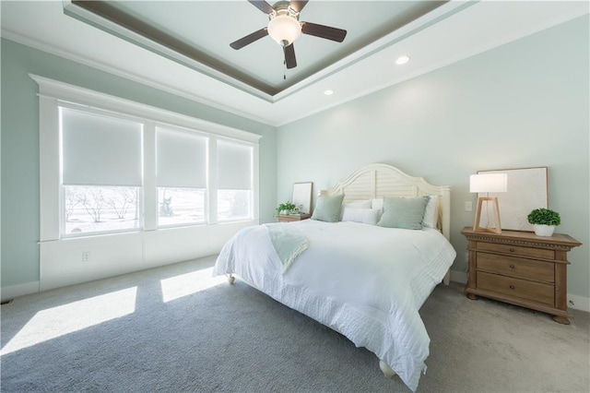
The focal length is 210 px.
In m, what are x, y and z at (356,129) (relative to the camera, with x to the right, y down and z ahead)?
(1.09, -1.19, 3.72)

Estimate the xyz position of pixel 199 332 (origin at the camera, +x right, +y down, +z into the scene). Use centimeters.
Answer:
(-79, 112, 172)

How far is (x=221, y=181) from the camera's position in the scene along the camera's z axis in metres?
4.19

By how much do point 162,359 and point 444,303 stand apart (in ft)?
8.46

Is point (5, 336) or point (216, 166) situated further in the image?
point (216, 166)

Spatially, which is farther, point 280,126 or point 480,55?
point 280,126

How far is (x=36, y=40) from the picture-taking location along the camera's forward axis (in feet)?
7.82

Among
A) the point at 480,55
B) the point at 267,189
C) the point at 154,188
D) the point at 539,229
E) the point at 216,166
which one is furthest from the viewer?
the point at 267,189

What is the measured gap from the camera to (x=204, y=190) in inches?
155

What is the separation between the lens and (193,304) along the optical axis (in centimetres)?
215

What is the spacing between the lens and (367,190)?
3449 mm

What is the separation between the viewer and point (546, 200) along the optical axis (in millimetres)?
2141

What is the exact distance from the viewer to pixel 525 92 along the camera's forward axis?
231cm

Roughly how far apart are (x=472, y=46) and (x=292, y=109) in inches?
111

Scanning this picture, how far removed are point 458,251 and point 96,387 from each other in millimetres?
3625

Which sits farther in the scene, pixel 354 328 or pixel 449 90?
pixel 449 90

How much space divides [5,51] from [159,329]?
342cm

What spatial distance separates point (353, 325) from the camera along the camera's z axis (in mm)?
1368

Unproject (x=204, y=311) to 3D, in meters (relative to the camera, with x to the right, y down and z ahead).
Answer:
(-0.89, 1.12, 2.04)

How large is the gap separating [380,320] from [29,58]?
4.41 metres

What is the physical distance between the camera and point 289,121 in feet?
15.9

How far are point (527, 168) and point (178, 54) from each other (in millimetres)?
4324

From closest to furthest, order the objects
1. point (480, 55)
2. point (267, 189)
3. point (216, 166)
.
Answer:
1. point (480, 55)
2. point (216, 166)
3. point (267, 189)
